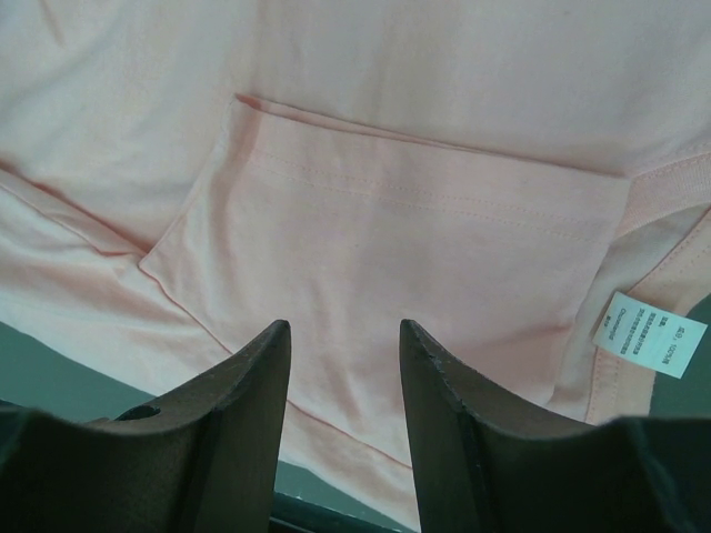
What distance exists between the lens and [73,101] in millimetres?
217

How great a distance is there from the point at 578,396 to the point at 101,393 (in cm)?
26.7

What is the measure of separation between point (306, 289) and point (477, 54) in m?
0.128

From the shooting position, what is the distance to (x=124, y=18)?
199 mm

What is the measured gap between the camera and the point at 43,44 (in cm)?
21.1

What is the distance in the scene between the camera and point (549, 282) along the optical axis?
0.189m

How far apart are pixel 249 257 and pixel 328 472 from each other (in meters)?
0.119

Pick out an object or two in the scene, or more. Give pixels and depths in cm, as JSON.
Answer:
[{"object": "pink tee", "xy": [390, 221], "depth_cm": 19.8}]

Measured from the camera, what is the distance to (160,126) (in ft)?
0.691

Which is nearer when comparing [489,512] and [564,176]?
[489,512]

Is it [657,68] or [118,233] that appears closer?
[657,68]

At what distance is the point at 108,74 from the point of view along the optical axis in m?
0.209

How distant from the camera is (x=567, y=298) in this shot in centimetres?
18.9

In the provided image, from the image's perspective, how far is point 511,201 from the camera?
0.185m

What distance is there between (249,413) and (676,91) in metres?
0.191

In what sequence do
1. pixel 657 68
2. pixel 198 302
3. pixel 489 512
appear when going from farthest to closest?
1. pixel 198 302
2. pixel 657 68
3. pixel 489 512

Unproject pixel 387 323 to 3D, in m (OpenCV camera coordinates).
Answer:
(0.015, 0.026, 0.209)

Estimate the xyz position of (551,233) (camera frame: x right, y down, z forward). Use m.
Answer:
(0.083, -0.016, 0.184)
